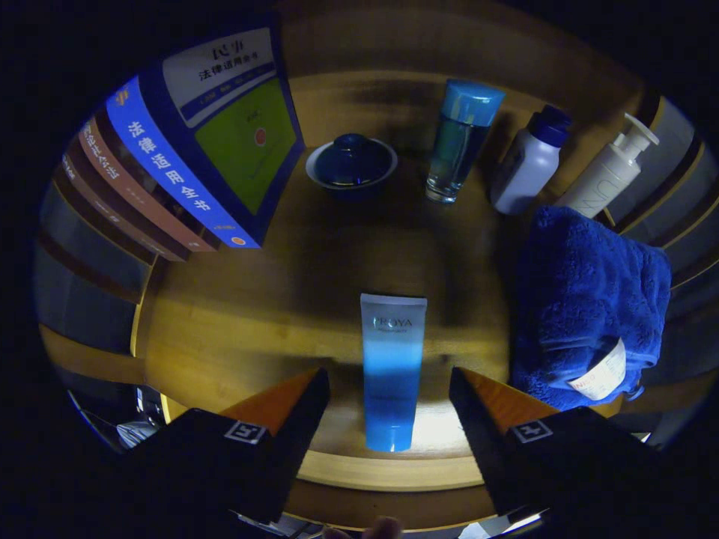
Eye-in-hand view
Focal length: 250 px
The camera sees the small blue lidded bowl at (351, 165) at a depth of 174mm.
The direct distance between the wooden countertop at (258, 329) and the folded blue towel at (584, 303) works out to 226mm.
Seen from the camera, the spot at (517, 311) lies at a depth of 163mm.
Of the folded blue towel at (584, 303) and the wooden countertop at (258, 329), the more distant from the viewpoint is the wooden countertop.
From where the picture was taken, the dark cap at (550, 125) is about 99mm away.
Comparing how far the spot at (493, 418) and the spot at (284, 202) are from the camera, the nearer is the spot at (493, 418).
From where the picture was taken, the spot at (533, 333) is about 129mm away.
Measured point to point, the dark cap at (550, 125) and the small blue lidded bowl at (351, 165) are 155mm apart.
